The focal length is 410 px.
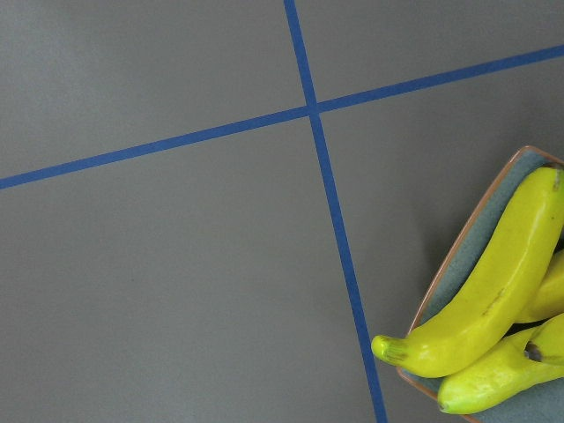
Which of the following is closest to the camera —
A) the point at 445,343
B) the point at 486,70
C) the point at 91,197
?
the point at 445,343

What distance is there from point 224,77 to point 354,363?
0.301 metres

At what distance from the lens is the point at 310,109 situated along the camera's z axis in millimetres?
390

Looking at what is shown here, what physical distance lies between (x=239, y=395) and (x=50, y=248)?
0.238 metres

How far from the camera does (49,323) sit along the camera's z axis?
41.0cm

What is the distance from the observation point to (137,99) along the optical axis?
0.403 meters

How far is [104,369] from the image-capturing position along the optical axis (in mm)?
406

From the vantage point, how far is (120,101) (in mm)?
405

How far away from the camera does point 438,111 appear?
14.99 inches

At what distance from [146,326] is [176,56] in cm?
26.6

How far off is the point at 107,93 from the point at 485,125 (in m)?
0.364

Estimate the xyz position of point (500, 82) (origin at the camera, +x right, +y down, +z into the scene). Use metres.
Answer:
(0.201, -0.121, 0.376)

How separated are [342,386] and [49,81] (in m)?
0.416

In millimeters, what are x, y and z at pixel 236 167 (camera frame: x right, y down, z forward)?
(-44, -44, 395)

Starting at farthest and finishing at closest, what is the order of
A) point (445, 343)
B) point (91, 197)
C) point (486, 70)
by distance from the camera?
1. point (91, 197)
2. point (486, 70)
3. point (445, 343)

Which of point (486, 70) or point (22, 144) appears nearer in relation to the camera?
point (486, 70)

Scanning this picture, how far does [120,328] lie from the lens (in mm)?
405

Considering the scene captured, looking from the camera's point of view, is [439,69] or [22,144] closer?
[439,69]

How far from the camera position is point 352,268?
38.7 centimetres

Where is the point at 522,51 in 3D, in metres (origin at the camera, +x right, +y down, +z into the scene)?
(0.221, -0.149, 0.375)

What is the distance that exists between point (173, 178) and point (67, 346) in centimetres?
20.0

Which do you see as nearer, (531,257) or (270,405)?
(531,257)

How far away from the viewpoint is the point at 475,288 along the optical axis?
1.028ft
